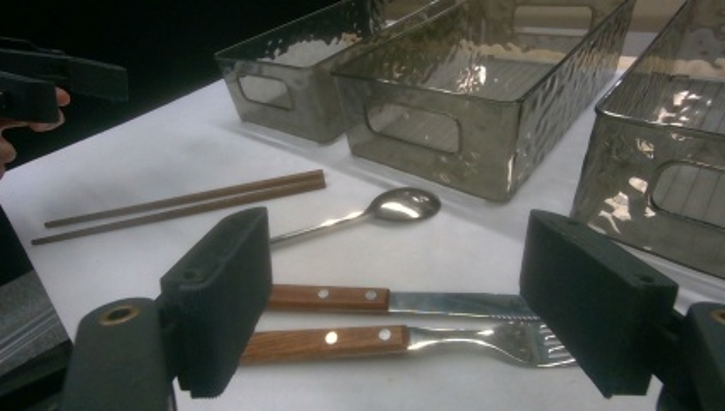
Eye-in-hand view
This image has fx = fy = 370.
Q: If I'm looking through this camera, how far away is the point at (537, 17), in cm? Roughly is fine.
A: approx. 41 centimeters
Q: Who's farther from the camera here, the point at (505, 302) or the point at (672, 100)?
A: the point at (672, 100)
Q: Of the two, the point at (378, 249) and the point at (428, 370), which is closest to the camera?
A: the point at (428, 370)
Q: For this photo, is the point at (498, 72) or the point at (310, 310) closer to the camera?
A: the point at (310, 310)
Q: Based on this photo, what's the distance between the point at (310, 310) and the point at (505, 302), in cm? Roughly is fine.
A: approx. 11 centimeters
